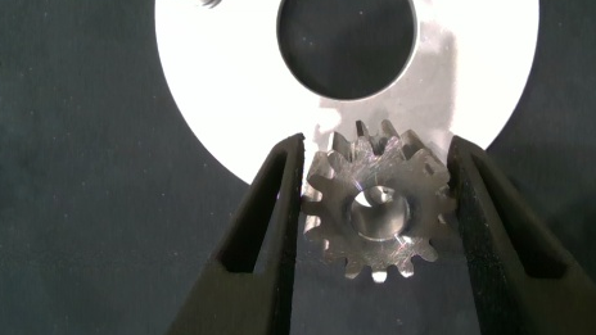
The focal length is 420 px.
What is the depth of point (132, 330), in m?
0.18
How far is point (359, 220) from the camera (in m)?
0.11
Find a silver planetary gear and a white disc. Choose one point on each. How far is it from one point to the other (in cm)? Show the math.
Silver planetary gear: at (379, 202), depth ≈ 11.2 cm
White disc: at (247, 105), depth ≈ 15.4 cm
Gap in the image plane ≈ 5.5 cm
Depth gap = 15.4 - 11.2 = 4.2 cm
Straight-line distance = sqrt(gap in the image plane^2 + depth gap^2) = sqrt(5.5^2 + 4.2^2) = 6.9 cm
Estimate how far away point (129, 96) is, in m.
0.16
